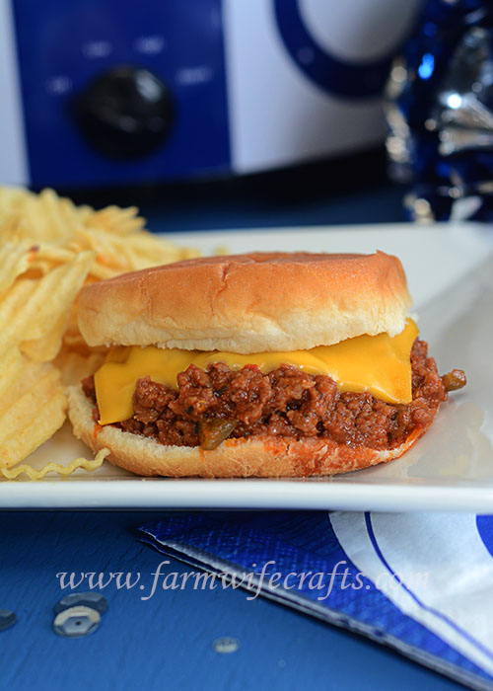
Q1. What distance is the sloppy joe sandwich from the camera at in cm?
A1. The depth is 36.8 centimetres.

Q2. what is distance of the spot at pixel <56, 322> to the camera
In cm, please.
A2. Approximately 42.1 centimetres.

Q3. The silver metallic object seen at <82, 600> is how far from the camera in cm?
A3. Its depth is about 32.7 centimetres.

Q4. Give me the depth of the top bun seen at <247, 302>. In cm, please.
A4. Looks like 36.8 centimetres.

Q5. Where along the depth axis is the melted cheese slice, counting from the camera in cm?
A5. It's about 37.3 centimetres away.

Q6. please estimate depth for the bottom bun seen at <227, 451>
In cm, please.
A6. 36.4 centimetres, roughly.

